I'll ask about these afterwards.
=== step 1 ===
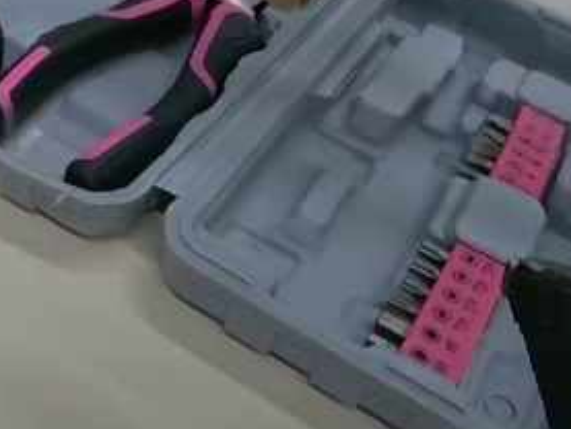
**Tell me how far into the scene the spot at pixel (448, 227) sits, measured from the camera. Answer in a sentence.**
The distance from the camera to the spot at pixel (448, 227) is 9.2 inches.

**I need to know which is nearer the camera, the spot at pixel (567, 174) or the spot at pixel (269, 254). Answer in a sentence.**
The nearer to the camera, of the spot at pixel (567, 174) and the spot at pixel (269, 254), is the spot at pixel (269, 254).

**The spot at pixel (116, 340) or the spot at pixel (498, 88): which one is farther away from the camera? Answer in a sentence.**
Between the spot at pixel (116, 340) and the spot at pixel (498, 88), the more distant from the lens is the spot at pixel (498, 88).

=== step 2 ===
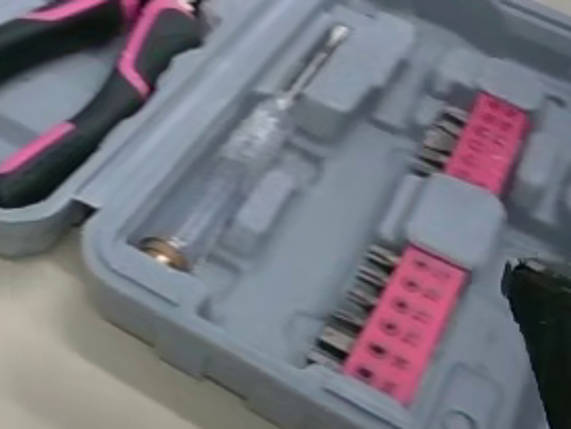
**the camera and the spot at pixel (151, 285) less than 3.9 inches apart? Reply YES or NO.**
NO.

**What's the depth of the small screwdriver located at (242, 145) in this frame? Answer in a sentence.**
The estimated depth of the small screwdriver located at (242, 145) from the camera is 8.8 inches.

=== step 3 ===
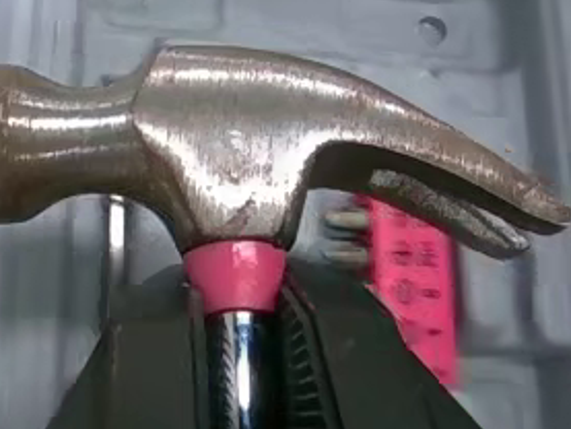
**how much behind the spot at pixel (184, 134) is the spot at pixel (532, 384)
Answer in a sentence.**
In this image, the spot at pixel (532, 384) is behind the spot at pixel (184, 134) by roughly 2.9 inches.

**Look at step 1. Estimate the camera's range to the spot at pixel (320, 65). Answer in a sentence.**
The camera is separated from the spot at pixel (320, 65) by 10.5 inches.

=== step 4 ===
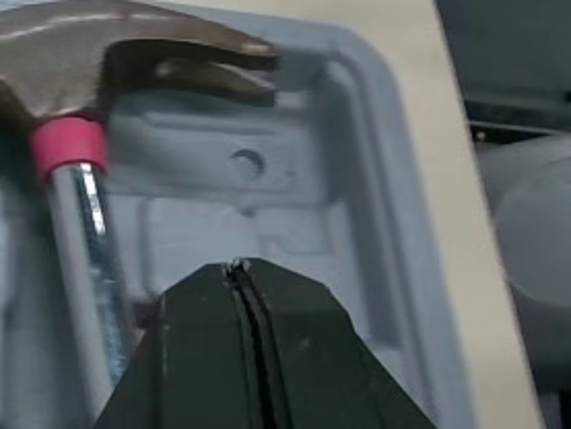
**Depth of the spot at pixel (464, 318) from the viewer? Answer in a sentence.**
The z-distance from the camera to the spot at pixel (464, 318) is 6.6 inches.

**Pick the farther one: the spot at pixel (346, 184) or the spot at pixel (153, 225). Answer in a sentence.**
As for the spot at pixel (346, 184) and the spot at pixel (153, 225), the farther away is the spot at pixel (346, 184).

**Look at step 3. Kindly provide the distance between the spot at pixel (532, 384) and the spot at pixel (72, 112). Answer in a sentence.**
The spot at pixel (532, 384) and the spot at pixel (72, 112) sit about 4.5 inches from each other.

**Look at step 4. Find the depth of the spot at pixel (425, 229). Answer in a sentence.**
Relative to the camera, the spot at pixel (425, 229) sits at a depth of 6.3 inches.

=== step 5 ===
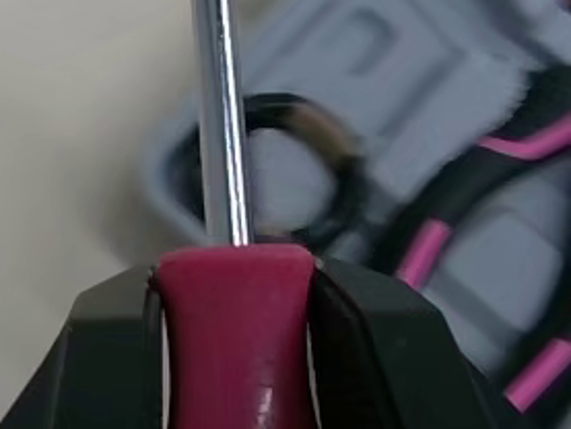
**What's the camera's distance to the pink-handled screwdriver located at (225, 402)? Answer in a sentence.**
In this image, the depth of the pink-handled screwdriver located at (225, 402) is roughly 3.2 inches.

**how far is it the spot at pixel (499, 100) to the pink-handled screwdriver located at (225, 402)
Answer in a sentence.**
The Euclidean distance from the spot at pixel (499, 100) to the pink-handled screwdriver located at (225, 402) measures 6.3 inches.

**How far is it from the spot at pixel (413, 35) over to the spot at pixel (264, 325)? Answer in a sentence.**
The spot at pixel (413, 35) and the spot at pixel (264, 325) are 6.1 inches apart.

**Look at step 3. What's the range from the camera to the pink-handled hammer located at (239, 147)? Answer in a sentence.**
Seen from the camera, the pink-handled hammer located at (239, 147) lies at a depth of 3.7 inches.

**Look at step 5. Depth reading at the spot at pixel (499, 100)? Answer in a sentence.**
The depth of the spot at pixel (499, 100) is 8.7 inches.

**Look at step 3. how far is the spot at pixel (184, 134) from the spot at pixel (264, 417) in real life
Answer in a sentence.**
The segment joining the spot at pixel (264, 417) and the spot at pixel (184, 134) has a length of 1.3 inches.

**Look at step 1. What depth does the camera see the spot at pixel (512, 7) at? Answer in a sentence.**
Relative to the camera, the spot at pixel (512, 7) sits at a depth of 12.7 inches.

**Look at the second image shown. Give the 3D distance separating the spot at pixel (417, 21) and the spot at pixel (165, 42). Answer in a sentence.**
Measured point to point, the spot at pixel (417, 21) and the spot at pixel (165, 42) are 4.1 inches apart.

